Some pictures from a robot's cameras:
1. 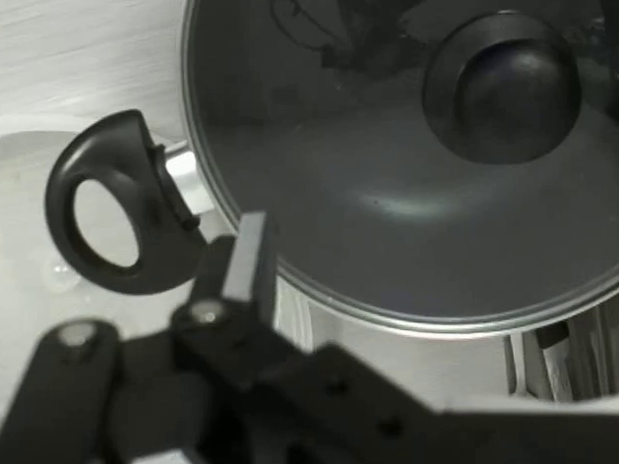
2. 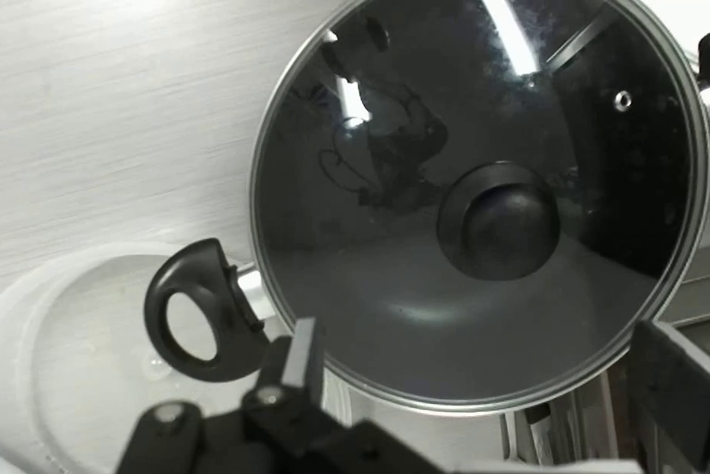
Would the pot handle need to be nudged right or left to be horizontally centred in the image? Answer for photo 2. right
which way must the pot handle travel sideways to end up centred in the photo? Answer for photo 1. right
